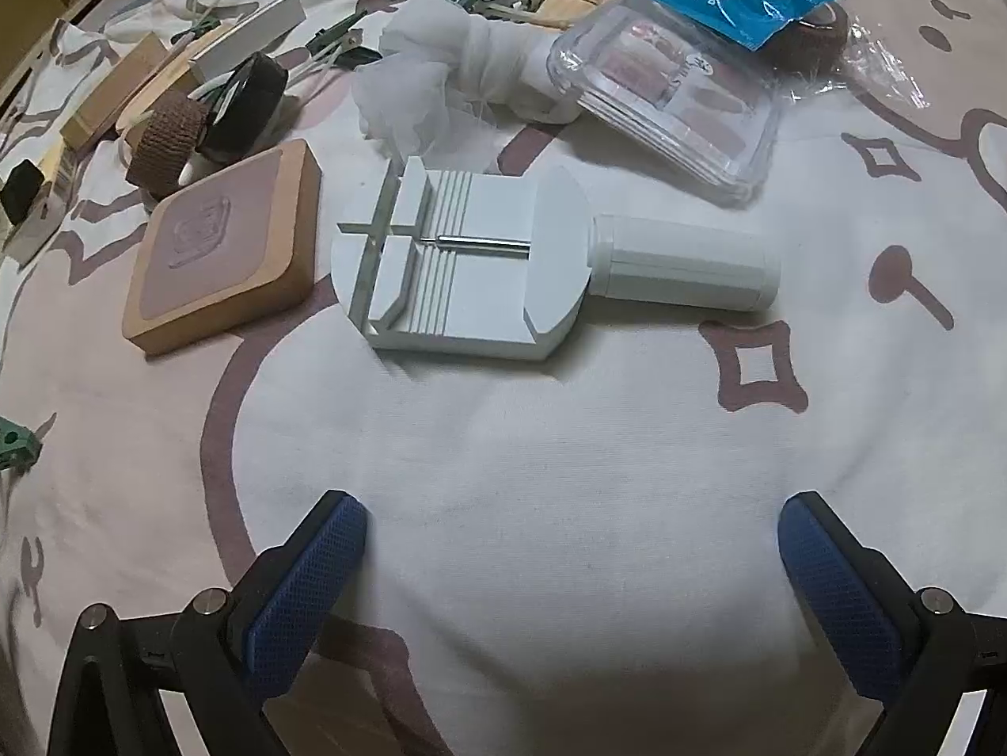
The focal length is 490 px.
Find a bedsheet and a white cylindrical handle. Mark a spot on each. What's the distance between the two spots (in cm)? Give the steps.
Bedsheet: pixel (568, 638), depth: about 9.1 cm
White cylindrical handle: pixel (639, 259), depth: about 10.8 cm
Offset across the image: about 8.2 cm
Depth offset = 10.8 - 9.1 = 1.7 cm
Total distance = sqrt(offset across the image^2 + depth offset^2) = sqrt(8.2^2 + 1.7^2) = 8.4 cm
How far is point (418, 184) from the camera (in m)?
0.111
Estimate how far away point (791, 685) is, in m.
0.085
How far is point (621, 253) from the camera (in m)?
0.108
